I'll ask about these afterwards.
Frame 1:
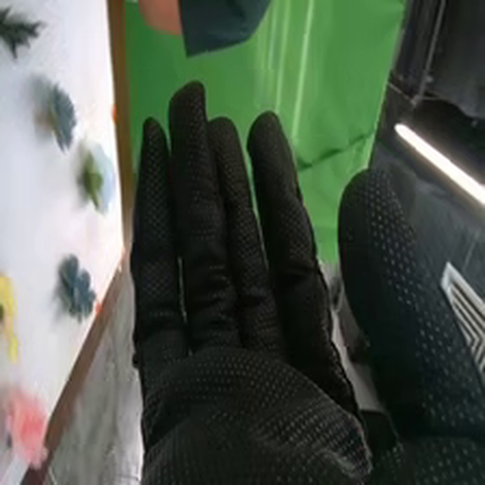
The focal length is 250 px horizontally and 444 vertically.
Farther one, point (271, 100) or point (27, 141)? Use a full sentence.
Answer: Between point (27, 141) and point (271, 100), the one that lies farther from the camera is point (271, 100).
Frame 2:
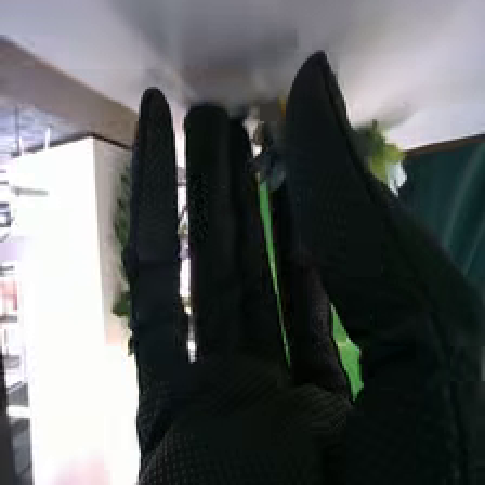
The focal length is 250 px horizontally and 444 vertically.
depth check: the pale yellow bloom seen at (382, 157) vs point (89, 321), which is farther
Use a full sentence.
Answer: Of the pair the pale yellow bloom seen at (382, 157) and point (89, 321), the one farther out is point (89, 321).
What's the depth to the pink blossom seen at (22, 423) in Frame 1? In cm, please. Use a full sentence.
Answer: The pink blossom seen at (22, 423) in Frame 1 appears at a camera distance of 20cm.
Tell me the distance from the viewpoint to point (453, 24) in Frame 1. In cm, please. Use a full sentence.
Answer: Point (453, 24) in Frame 1 sits 196cm from the camera.
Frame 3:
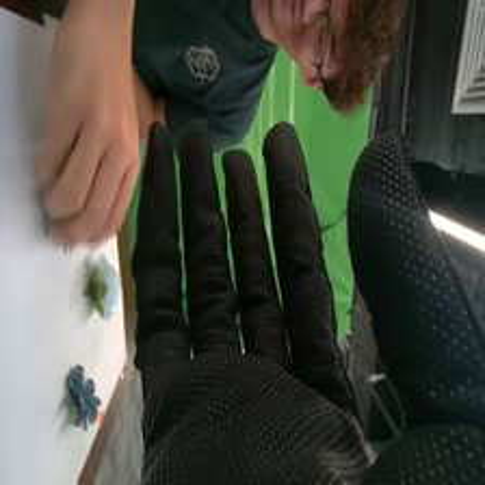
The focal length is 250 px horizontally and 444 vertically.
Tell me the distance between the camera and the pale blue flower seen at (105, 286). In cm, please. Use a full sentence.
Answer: Measured from the camera, the pale blue flower seen at (105, 286) is 32cm away.
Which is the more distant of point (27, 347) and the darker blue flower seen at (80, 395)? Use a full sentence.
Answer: Ranking point (27, 347) and the darker blue flower seen at (80, 395) by depth, the farther comes out as the darker blue flower seen at (80, 395).
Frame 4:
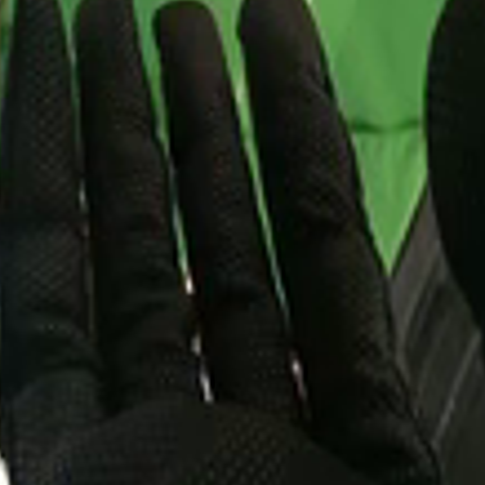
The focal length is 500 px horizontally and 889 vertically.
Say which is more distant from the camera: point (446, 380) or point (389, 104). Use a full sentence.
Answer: Of the two, point (446, 380) and point (389, 104), the farther is point (446, 380).
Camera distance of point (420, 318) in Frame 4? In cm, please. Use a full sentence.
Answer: Relative to the camera, point (420, 318) in Frame 4 sits at a depth of 283cm.
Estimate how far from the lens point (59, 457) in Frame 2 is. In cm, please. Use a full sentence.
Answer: The z-distance from the camera to point (59, 457) in Frame 2 is 244cm.
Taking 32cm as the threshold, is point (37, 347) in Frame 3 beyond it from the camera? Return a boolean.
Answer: false
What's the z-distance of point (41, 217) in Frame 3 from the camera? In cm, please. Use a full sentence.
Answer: Judging by eye, point (41, 217) in Frame 3 is 24cm from the camera.
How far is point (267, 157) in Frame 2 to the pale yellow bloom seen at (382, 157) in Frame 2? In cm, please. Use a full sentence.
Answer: Measured point to point, point (267, 157) in Frame 2 and the pale yellow bloom seen at (382, 157) in Frame 2 are 9cm apart.
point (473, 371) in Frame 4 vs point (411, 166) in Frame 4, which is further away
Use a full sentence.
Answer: Comparing how far point (473, 371) in Frame 4 and point (411, 166) in Frame 4 are from the camera, the farther is point (473, 371) in Frame 4.
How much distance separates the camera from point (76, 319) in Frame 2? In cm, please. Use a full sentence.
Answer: Point (76, 319) in Frame 2 appears at a camera distance of 239cm.
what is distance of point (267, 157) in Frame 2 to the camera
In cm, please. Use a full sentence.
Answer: The z-distance from the camera to point (267, 157) in Frame 2 is 12cm.
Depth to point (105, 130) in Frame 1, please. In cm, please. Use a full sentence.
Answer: From where the picture was taken, point (105, 130) in Frame 1 is about 34cm away.
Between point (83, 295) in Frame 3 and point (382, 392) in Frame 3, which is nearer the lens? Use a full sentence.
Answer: Between point (83, 295) in Frame 3 and point (382, 392) in Frame 3, the nearer to the camera turns out to be point (83, 295) in Frame 3.
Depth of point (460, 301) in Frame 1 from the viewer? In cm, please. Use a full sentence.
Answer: Judging by eye, point (460, 301) in Frame 1 is 160cm from the camera.
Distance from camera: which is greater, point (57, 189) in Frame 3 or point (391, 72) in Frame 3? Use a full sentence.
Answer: For point (57, 189) in Frame 3 versus point (391, 72) in Frame 3, the deeper object is point (391, 72) in Frame 3.
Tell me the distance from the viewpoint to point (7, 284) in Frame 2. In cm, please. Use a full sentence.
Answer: The distance from the camera to point (7, 284) in Frame 2 is 245cm.
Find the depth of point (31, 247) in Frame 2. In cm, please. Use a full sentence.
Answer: The camera's distance to point (31, 247) in Frame 2 comes out to 240cm.
